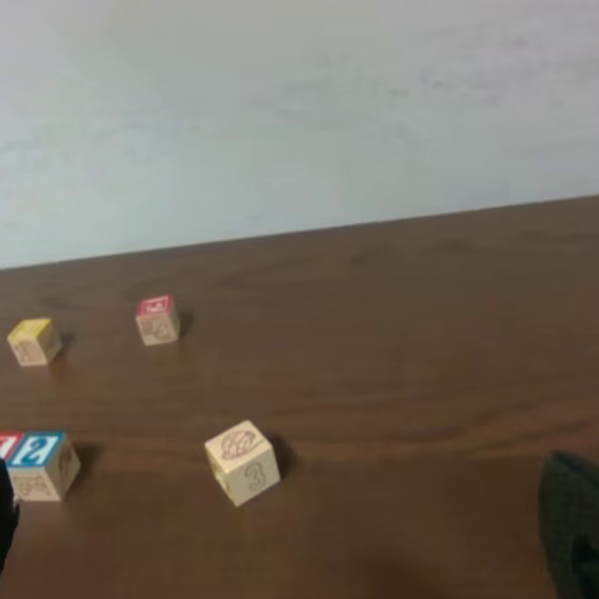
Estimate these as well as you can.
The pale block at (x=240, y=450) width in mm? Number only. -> 35
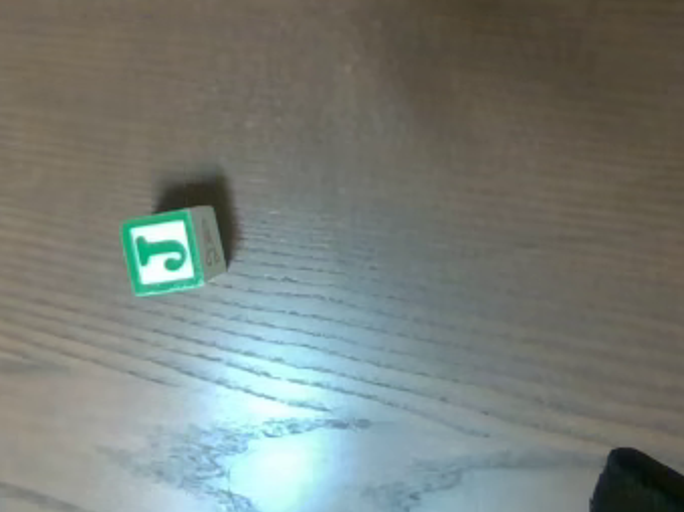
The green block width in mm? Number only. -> 38
